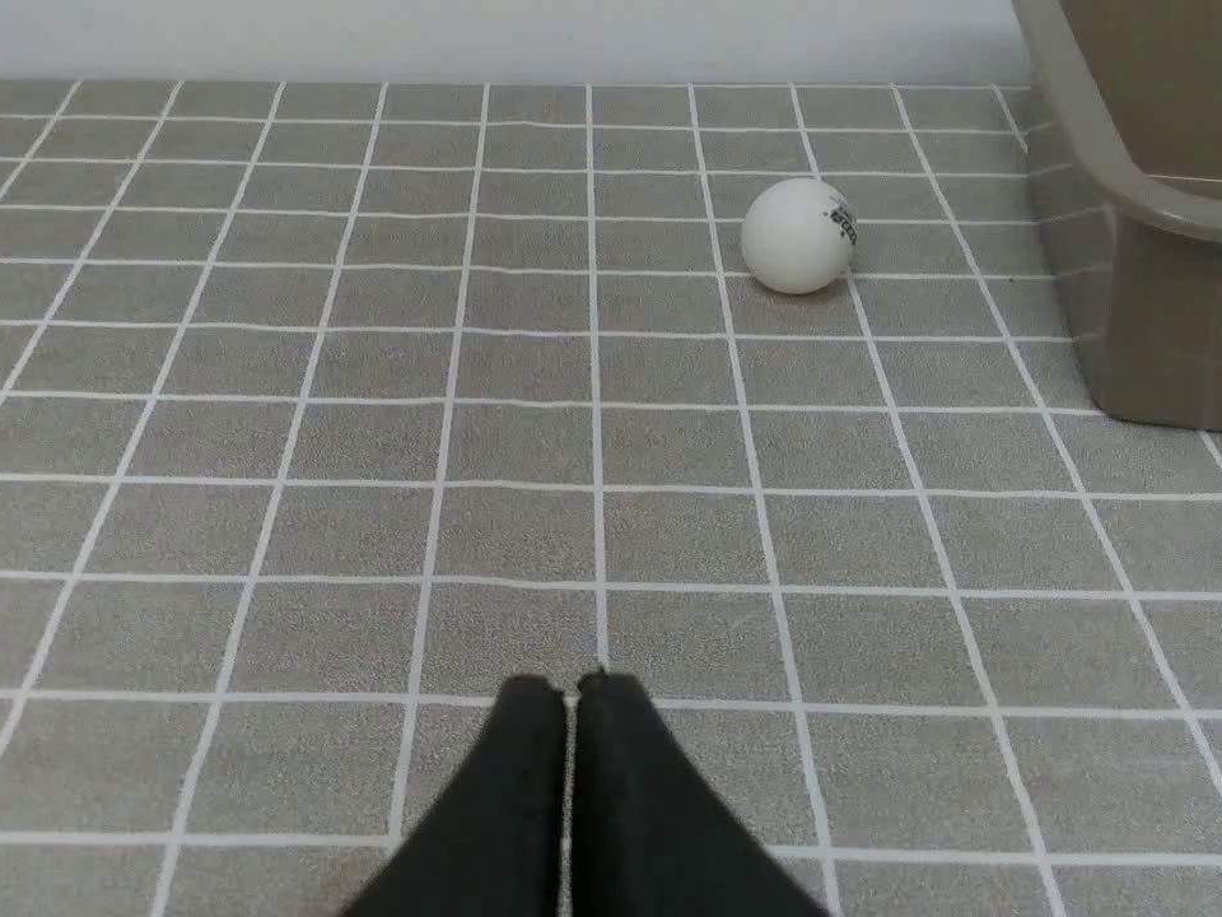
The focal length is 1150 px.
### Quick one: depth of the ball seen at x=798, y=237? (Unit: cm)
41.1 cm

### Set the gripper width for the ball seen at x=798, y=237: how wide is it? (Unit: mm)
41 mm

